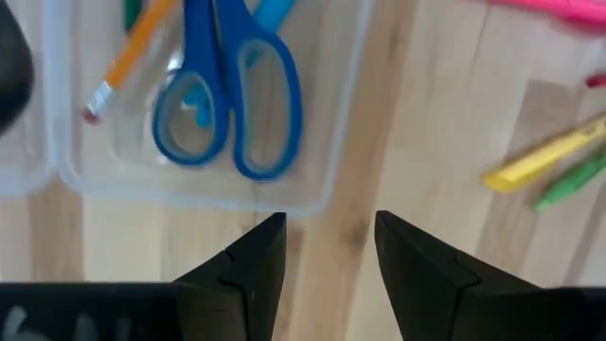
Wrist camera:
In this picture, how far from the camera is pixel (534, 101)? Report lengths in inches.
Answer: around 7.9 in
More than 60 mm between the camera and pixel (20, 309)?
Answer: no
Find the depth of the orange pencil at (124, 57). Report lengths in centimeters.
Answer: around 13.5 cm
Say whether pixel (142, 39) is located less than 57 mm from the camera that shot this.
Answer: no
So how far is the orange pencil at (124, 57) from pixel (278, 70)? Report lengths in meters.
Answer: around 0.075 m
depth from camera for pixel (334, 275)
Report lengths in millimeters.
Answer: around 212 mm
